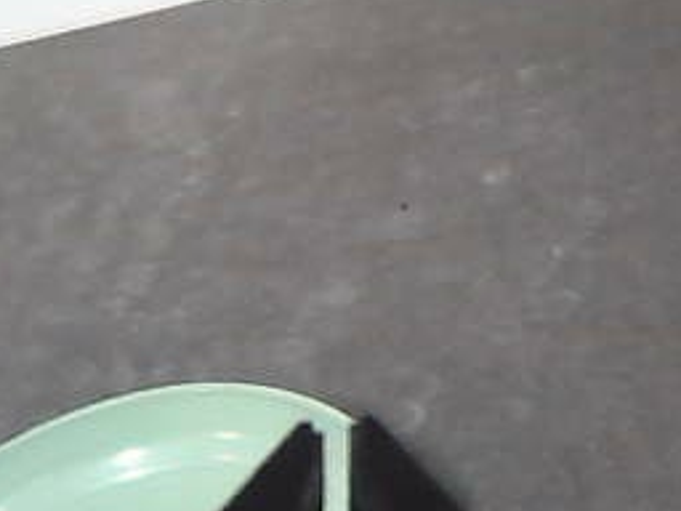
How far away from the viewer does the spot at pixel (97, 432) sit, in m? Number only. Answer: 0.421
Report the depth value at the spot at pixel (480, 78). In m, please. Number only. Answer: 0.582
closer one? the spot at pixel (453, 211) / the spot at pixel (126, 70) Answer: spot at pixel (453, 211)
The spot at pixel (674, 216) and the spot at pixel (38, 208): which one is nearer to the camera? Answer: spot at pixel (674, 216)
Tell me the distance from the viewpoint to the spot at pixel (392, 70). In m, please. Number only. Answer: 0.614
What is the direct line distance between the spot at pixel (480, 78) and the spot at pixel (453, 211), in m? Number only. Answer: 0.112
